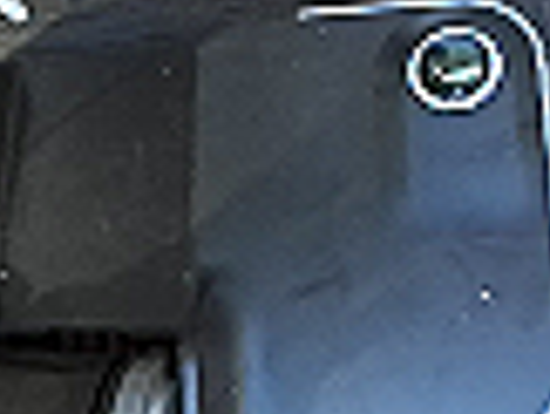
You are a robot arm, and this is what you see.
### Say the depth of the surface at x=281, y=288.
0.415 m.

### Give me the depth of the surface at x=247, y=274.
0.420 m.

### what depth is the surface at x=397, y=274 at
0.408 m.

### Compute the depth of the surface at x=166, y=166 in camera coordinates.
0.479 m.

### What is the distance between the camera and the surface at x=193, y=274?
0.425 m.

### Judging from the image, how far is the surface at x=227, y=50 from the surface at x=247, y=274?
0.171 m.

### What's the depth of the surface at x=213, y=268 in this frame?
0.424 m.

